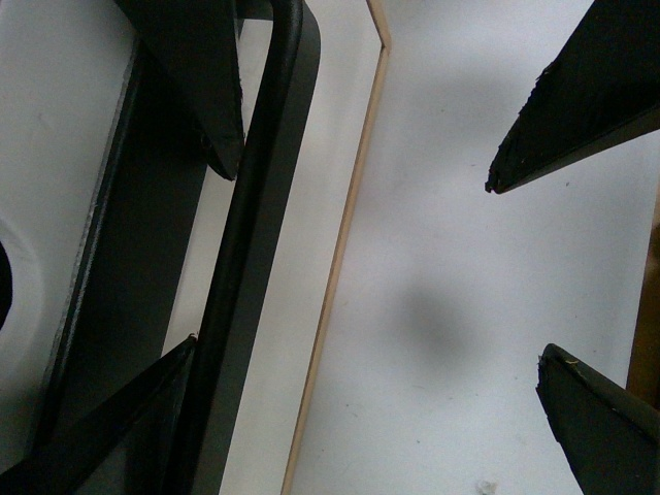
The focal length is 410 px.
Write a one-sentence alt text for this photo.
A close-up from a gripper shows dark pointed fingers near a long bar and a pale, smooth surface with a thin tan strip.

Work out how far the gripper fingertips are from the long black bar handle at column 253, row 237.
3.9 cm.

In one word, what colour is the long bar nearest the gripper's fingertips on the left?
Black

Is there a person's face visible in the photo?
No, there isn't.

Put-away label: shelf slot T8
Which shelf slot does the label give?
Slot T8

